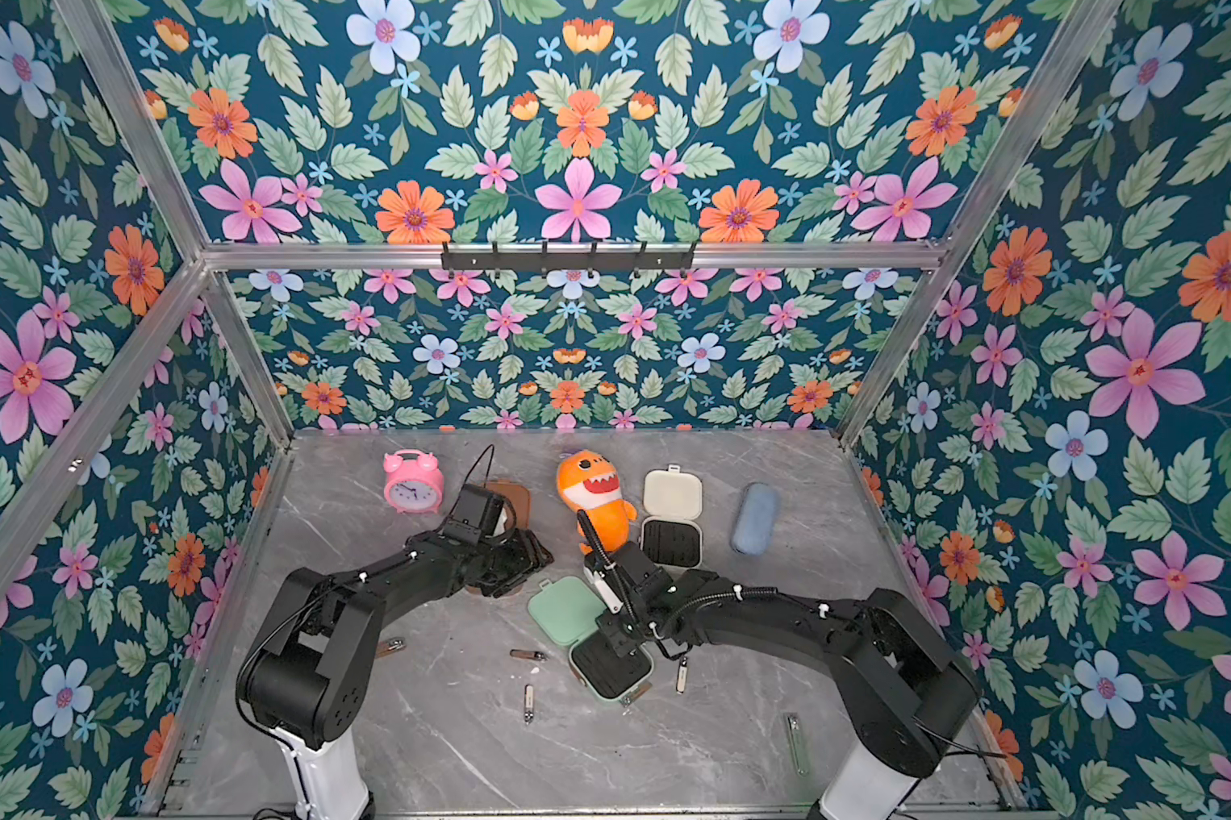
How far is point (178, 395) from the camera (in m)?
0.933
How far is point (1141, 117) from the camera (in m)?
0.669
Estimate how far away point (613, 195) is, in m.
0.889
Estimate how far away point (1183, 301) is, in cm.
62.4
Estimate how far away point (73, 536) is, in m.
0.726
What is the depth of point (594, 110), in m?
0.798
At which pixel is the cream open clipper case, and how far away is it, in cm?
(672, 497), 111.3 cm
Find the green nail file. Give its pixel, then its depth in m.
(796, 738), 0.837 m
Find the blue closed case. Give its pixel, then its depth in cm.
(758, 506), 108.8 cm
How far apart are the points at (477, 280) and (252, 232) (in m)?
0.360
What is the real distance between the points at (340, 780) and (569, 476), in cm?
59.9
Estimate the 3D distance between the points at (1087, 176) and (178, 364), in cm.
127.1
